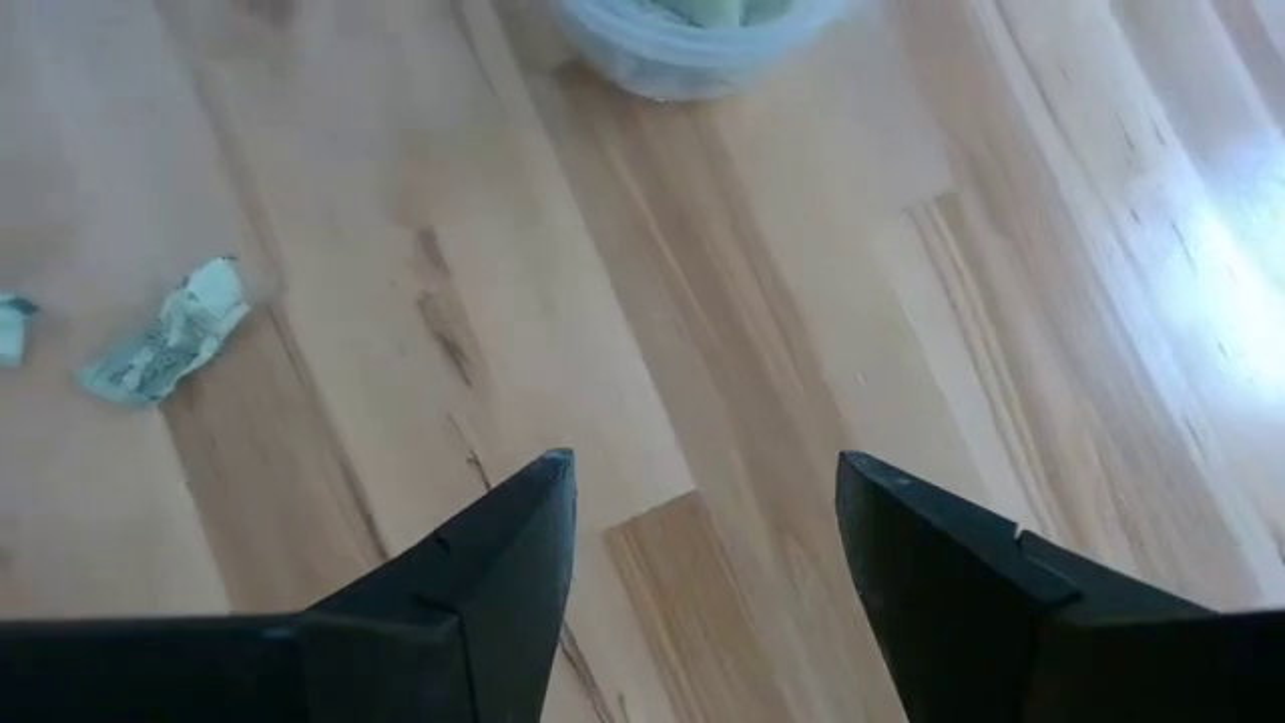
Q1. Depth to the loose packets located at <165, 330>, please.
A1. About 0.172 m.

